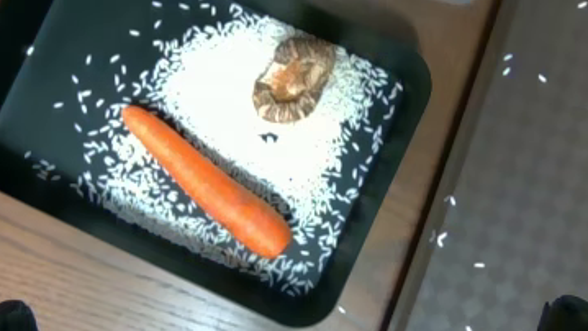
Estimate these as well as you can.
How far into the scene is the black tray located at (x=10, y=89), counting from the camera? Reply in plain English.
In camera coordinates, the black tray located at (x=10, y=89) has a depth of 36.2 centimeters.
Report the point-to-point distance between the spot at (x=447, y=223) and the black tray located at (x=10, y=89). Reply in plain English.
Straight-line distance, the spot at (x=447, y=223) to the black tray located at (x=10, y=89): 31.3 centimeters.
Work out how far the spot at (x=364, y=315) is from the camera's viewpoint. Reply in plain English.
From the look of it, the spot at (x=364, y=315) is 36.4 centimeters from the camera.
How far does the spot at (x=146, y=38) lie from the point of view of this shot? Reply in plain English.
Along the camera's viewing axis, the spot at (x=146, y=38) is 36.2 centimeters out.
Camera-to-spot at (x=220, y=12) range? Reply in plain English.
Looking through the camera, the spot at (x=220, y=12) is about 36.2 centimeters away.
